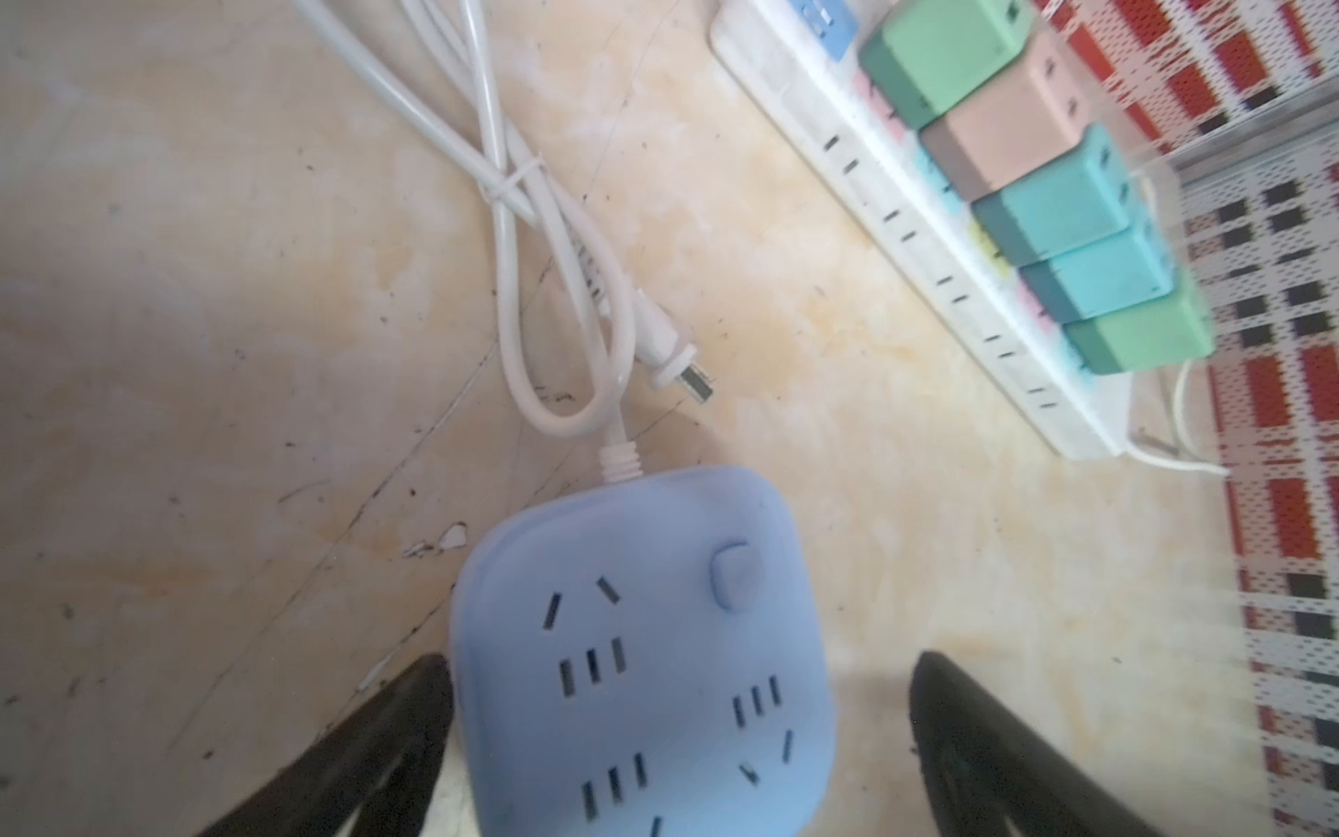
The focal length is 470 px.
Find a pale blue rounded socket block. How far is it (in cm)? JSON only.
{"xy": [639, 667], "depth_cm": 11.4}
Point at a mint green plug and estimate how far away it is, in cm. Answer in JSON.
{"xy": [1160, 333], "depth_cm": 22.4}
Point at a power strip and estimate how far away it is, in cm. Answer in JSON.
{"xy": [774, 39], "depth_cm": 18.3}
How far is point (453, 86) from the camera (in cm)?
14.5
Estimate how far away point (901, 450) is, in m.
0.219
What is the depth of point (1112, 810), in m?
0.058
